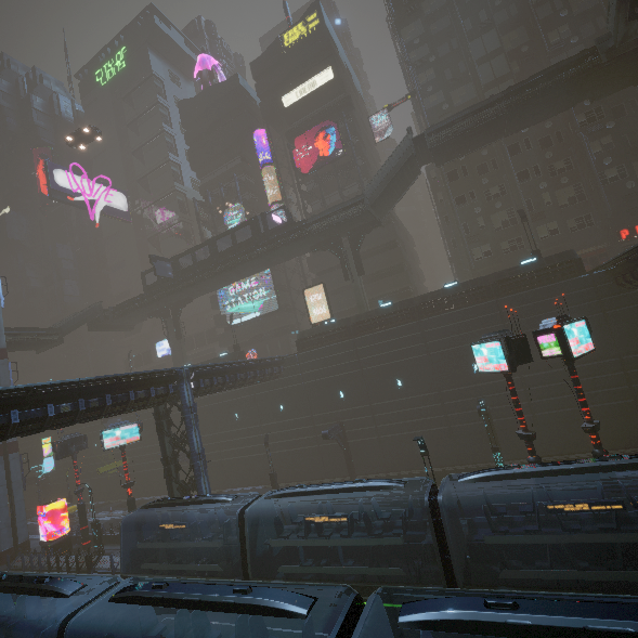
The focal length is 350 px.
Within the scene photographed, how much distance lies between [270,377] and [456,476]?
57.1 ft

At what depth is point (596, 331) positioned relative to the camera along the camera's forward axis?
2406 centimetres

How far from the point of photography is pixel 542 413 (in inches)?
987

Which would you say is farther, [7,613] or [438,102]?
[438,102]

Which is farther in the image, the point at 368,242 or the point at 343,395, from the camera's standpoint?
the point at 368,242

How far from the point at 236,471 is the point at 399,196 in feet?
109

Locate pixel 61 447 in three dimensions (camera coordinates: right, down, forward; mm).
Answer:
(-20887, 10455, 27835)

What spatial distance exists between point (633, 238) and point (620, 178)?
5.65 metres

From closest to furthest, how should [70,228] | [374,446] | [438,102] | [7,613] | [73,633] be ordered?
[73,633] → [7,613] → [374,446] → [438,102] → [70,228]

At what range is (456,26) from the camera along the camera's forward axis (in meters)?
39.5

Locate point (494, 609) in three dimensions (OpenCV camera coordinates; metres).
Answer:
(2.93, 4.85, 5.71)

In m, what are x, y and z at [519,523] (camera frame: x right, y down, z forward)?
(6.84, 7.00, 11.73)

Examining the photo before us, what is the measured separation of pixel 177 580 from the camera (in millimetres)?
15880

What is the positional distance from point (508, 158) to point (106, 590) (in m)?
43.0

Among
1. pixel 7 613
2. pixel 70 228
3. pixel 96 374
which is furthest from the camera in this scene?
pixel 70 228

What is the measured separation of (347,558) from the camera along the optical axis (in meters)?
15.1

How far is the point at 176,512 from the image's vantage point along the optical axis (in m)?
22.3

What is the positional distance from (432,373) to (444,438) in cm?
528

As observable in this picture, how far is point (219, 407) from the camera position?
37497 mm

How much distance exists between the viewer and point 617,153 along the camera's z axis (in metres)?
31.7

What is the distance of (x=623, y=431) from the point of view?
2322 centimetres

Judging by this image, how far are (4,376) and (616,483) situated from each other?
153 ft

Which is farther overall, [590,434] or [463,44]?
[463,44]
